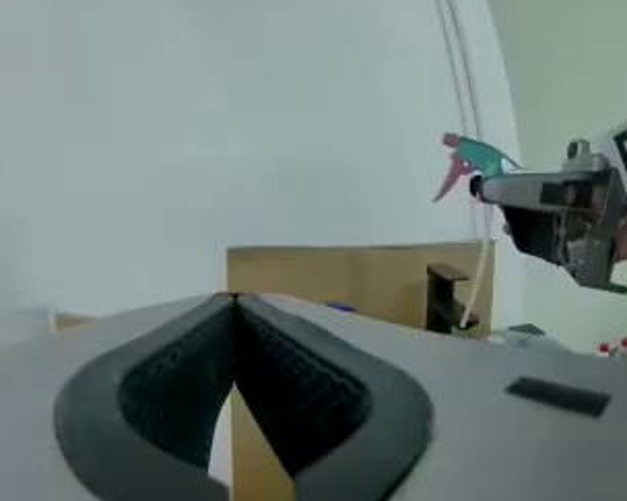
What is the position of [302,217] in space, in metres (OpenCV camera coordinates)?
(-0.025, -0.076, 0.745)

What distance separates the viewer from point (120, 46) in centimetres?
64.4

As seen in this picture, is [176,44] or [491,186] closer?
[491,186]

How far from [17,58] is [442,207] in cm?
145.7

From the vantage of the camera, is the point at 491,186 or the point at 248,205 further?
the point at 248,205

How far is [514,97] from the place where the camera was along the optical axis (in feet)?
2.907

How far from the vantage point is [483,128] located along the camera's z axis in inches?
26.88

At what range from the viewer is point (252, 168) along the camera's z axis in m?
0.722

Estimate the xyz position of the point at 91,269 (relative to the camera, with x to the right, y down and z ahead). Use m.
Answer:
(-0.626, 0.095, 0.787)

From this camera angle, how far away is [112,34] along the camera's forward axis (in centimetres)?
63.3

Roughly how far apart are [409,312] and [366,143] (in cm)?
39.8

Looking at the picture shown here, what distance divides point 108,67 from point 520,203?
99.0 cm

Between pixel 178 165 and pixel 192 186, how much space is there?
0.223 feet

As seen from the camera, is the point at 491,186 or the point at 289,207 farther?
the point at 289,207

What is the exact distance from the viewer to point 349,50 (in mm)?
663

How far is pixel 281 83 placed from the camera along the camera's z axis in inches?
26.73

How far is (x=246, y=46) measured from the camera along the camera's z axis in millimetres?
656

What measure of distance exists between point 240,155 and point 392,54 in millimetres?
457

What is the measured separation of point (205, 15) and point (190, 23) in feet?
0.157

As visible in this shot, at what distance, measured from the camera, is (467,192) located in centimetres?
73.5

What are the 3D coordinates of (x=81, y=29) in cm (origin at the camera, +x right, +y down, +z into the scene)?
(-72.2, -65.8, 62.4)
